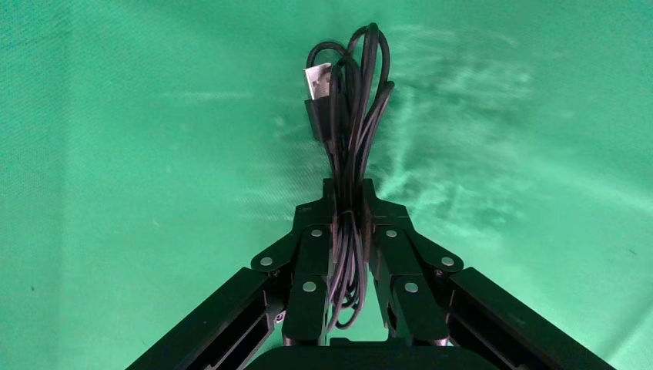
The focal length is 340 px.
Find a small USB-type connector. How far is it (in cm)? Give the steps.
Position in the image: (318, 73)
Edges: (317, 65), (317, 139)
Apparent size = 139 - 65 = 74 px
True size ≈ 3.3 cm
Depth = focal length · true size / apparent size = 340 · 3.3 / 74 = 15.2 cm
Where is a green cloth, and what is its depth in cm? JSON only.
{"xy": [164, 161], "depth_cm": 16.5}
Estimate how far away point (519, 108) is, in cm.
15.8
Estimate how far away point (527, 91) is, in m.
0.16
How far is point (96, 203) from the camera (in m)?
0.17
